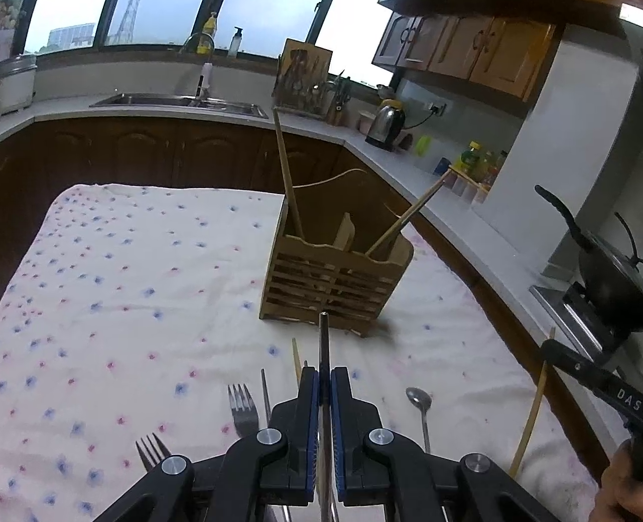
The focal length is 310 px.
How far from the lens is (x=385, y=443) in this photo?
0.068m

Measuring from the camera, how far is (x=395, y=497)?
0.170ft

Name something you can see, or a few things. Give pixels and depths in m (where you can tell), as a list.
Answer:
- spoon (419,401): 0.354 m
- table cloth (120,306): 0.327 m
- wok (611,281)
- metal chopstick (323,341)
- sink (180,101)
- wooden chopstick (295,356): 0.352 m

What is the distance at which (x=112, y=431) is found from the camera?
0.209m

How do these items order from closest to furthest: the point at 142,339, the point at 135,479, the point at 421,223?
1. the point at 135,479
2. the point at 142,339
3. the point at 421,223

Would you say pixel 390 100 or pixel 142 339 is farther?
pixel 390 100

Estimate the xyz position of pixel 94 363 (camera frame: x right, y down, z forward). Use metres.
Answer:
(-0.239, 0.100, 0.256)

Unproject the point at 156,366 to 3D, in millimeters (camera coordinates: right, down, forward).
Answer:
(-173, 106, 284)

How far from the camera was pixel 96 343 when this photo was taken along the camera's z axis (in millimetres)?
275

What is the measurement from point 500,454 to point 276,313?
1.156 feet

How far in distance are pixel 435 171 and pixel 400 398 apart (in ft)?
4.462

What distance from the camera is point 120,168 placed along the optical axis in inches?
44.47

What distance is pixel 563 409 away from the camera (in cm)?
37.5

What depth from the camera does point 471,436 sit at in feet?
1.062

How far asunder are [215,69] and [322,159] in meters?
0.899

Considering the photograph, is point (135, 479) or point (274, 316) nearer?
point (135, 479)

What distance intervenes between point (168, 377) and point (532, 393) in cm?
55.1

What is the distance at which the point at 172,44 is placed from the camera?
1.378 meters
